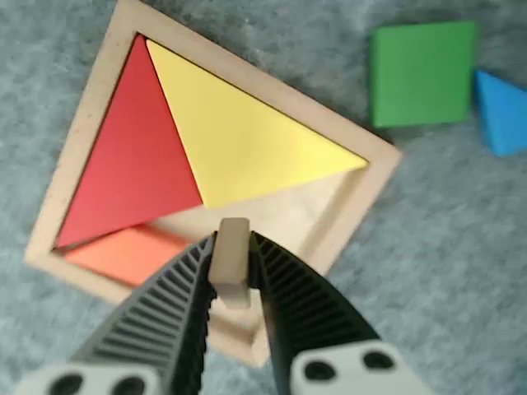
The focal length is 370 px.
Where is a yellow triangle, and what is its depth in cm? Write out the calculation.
Pixel: (240, 139)
Edges: (202, 199), (257, 100)
Apparent size = √((257 - 202)² + (199 - 100)²) = 113 px
True size ≈ 4.6 cm
Depth = focal length · true size / apparent size = 370 · 4.6 / 113 = 15.1 cm
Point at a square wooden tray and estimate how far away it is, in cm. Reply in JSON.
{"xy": [272, 96], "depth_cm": 14.3}
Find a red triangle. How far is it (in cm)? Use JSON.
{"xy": [132, 177], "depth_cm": 15.3}
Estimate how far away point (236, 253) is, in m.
0.114
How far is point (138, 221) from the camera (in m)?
0.159
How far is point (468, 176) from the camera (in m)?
0.159
